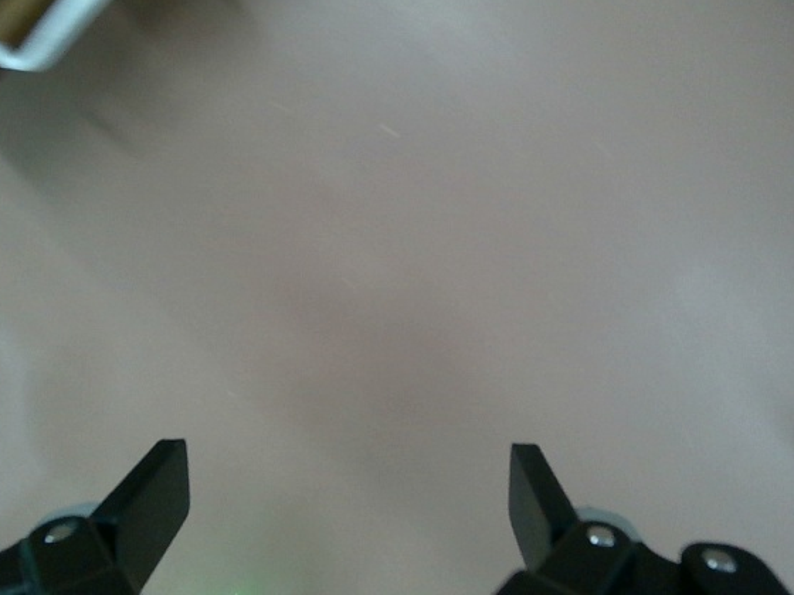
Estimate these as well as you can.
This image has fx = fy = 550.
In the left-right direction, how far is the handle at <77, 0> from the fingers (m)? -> left 0.194m
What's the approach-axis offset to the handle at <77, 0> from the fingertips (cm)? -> 22.3cm
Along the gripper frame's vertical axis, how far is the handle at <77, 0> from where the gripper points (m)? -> up 0.206m
